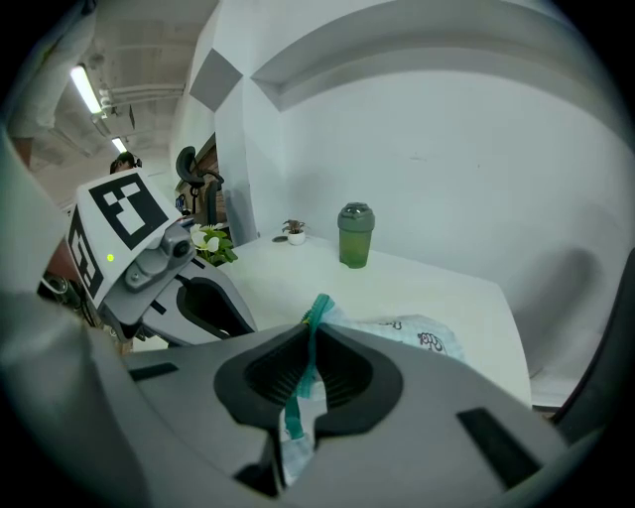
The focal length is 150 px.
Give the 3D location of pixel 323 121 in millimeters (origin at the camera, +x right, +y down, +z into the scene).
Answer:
(25, -490, 466)

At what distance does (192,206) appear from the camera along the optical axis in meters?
2.002

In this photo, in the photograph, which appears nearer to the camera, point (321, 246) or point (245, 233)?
point (321, 246)

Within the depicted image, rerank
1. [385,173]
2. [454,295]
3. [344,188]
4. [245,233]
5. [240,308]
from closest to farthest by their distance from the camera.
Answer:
[240,308] < [454,295] < [385,173] < [344,188] < [245,233]

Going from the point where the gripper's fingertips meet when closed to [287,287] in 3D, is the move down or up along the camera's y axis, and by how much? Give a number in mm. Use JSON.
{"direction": "down", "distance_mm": 27}

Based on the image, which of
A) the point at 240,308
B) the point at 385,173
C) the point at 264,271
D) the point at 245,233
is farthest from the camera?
the point at 245,233

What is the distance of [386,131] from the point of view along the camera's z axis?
0.364m

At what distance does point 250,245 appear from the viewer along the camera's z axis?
21.11 inches

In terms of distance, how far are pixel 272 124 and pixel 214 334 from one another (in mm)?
809

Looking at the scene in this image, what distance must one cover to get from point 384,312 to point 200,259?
0.283 meters

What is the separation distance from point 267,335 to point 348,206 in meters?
0.303

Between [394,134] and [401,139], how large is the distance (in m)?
0.026

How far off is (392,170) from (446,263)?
34.3 cm

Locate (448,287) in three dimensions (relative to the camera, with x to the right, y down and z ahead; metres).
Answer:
(0.301, 0.085, 0.273)

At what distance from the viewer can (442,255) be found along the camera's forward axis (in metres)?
0.395

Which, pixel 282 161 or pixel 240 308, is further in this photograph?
pixel 282 161

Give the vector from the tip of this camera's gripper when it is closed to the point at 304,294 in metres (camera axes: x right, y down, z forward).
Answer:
(-0.020, 0.035, 0.188)

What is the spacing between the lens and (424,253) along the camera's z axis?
43.0 cm

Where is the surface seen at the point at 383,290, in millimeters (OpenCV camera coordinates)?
(138, 83, 292)

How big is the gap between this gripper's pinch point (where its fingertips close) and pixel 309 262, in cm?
30.2

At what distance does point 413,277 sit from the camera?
321 millimetres

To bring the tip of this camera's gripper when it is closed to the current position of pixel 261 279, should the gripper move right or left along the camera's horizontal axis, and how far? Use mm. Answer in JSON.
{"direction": "left", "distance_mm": 127}

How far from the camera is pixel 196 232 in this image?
0.234 m

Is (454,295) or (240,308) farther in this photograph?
(454,295)

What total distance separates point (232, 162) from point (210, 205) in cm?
31.5

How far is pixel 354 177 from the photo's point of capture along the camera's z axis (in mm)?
490

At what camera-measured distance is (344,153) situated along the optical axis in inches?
18.70
